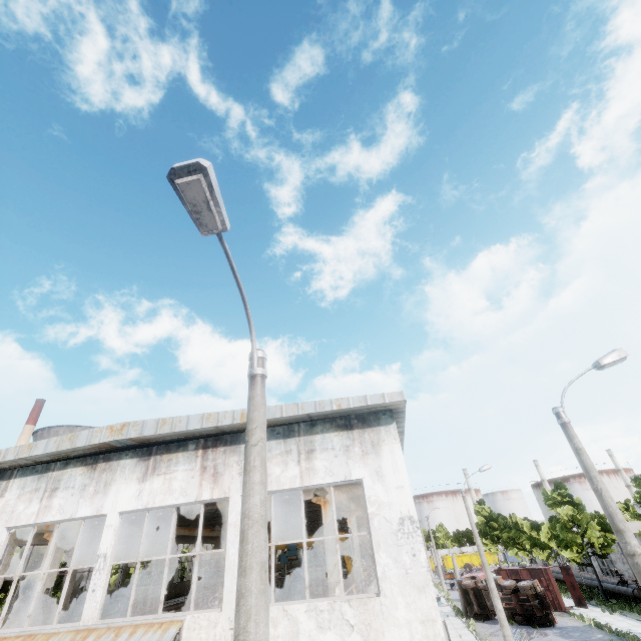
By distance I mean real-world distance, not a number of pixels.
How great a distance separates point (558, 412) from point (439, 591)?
5276 centimetres

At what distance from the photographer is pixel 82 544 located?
18.4m

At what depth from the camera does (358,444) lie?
9.89 metres

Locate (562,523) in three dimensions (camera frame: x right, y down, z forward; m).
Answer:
(23.74, 19.90, 31.45)

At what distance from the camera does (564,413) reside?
8641 millimetres

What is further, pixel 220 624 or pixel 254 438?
pixel 220 624

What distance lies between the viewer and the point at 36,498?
35.9ft

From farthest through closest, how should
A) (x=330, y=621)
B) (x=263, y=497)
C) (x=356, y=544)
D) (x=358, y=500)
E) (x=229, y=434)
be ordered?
(x=358, y=500) > (x=356, y=544) > (x=229, y=434) > (x=330, y=621) > (x=263, y=497)

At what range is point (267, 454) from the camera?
10.3 m

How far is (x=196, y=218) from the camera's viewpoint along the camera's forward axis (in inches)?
156

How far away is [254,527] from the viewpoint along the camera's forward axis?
3.51 metres

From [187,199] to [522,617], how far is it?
1499 inches

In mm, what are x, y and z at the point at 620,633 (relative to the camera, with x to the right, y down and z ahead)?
(19567, 20416, 20906)

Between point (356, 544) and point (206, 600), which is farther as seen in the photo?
point (206, 600)

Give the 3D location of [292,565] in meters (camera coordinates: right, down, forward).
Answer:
(-4.55, 40.47, 52.97)

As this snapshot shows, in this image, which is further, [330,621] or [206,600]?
[206,600]

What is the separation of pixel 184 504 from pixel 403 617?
680 centimetres

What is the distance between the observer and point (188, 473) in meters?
10.4

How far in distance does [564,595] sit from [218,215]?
50.4 m

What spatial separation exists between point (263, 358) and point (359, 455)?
6342 mm

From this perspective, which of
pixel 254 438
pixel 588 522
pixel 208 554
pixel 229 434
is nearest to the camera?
pixel 254 438

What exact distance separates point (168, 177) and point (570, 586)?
146 feet

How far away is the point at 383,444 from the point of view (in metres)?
9.74
